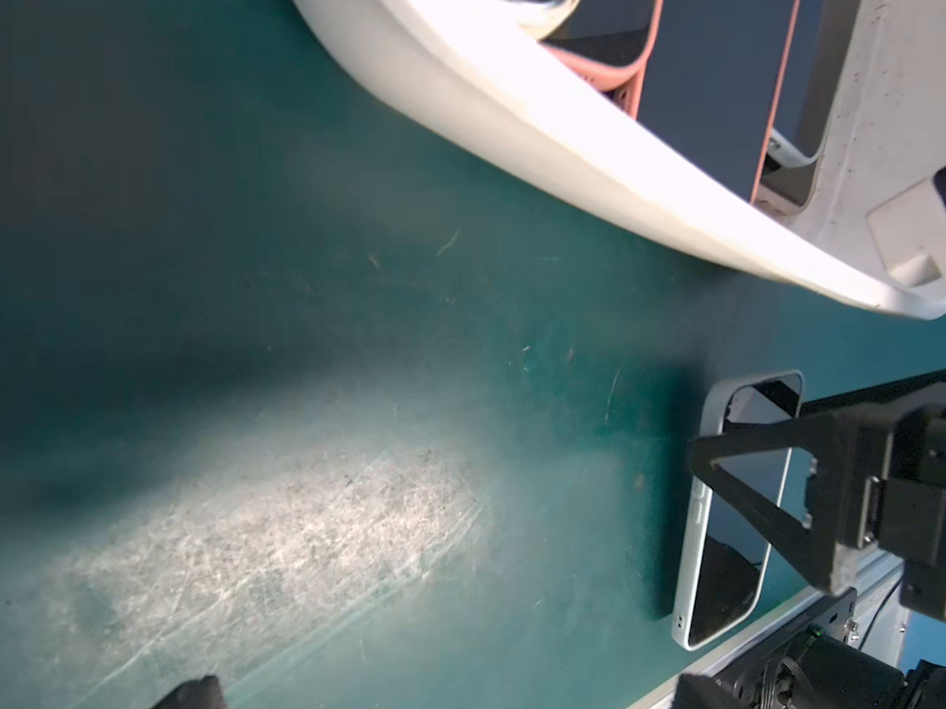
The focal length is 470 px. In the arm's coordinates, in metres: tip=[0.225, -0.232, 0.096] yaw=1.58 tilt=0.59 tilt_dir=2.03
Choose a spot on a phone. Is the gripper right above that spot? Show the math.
Phone: at (725, 551)
Going straight down, the gripper lands at: (328, 523)
Error right in the picture ~ 0.220 m
Error up in the picture ~ -0.059 m
Picture right, in the arm's axes = (cos(yaw), sin(yaw)) = (cos(1.58), sin(1.58)) = (-0.009, 1.000)
Picture up, in the arm's axes = (-sin(yaw), cos(yaw)) = (-1.000, -0.009)
Move = error right * picture right + error up * picture up = 0.220 * (-0.009, 1.000) + (-0.059) * (-1.000, -0.009) = (0.057, 0.221) m
New position = tip + move = (0.225, -0.232) + (0.057, 0.221) = (0.282, -0.011) m
Length of the move = sqrt(0.057**2 + 0.221**2) = 0.228 m
Lined up (within 0.02 m)? 0.228 >= 0.02, so no
